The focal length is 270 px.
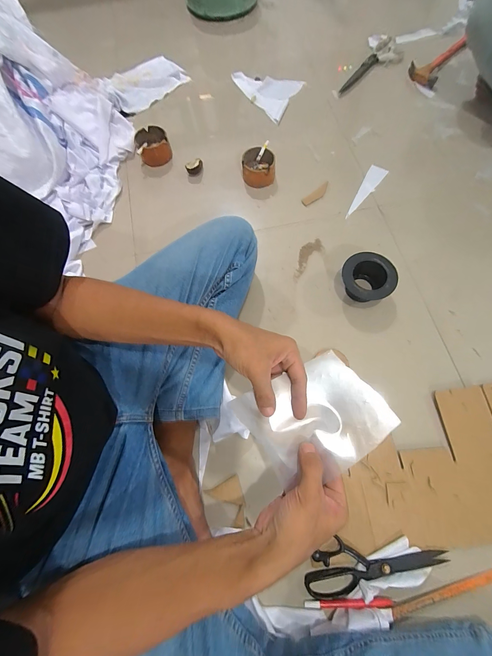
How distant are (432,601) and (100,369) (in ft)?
1.996

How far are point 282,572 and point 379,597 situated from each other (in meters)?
0.284

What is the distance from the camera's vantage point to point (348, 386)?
0.328m

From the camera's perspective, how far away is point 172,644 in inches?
11.12

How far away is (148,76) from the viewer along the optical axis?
928 millimetres

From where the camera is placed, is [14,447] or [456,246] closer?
[14,447]

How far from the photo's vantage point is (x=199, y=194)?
0.736 metres

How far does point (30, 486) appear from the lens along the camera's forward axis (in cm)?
28.4

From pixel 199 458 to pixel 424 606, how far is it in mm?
412

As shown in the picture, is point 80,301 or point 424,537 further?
point 424,537

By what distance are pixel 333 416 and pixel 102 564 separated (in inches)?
12.07

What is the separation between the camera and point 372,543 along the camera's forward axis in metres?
0.407

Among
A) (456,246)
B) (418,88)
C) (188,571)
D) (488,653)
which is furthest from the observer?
(418,88)

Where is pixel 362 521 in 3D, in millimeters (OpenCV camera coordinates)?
(194, 321, 421)

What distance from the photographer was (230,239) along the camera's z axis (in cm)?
50.0

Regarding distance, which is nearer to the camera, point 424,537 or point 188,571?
point 188,571

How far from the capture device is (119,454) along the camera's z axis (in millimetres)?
378

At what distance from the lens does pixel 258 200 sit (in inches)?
28.24

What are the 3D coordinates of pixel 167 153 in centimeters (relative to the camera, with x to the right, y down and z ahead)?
(-20.7, -46.2, 75.7)

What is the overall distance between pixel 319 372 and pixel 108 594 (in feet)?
1.050

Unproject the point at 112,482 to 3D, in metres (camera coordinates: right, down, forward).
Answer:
(-0.178, 0.207, 0.356)

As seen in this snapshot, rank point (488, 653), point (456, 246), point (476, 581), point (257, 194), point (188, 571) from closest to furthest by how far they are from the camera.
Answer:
point (188, 571)
point (488, 653)
point (476, 581)
point (456, 246)
point (257, 194)

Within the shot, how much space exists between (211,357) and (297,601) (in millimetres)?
410
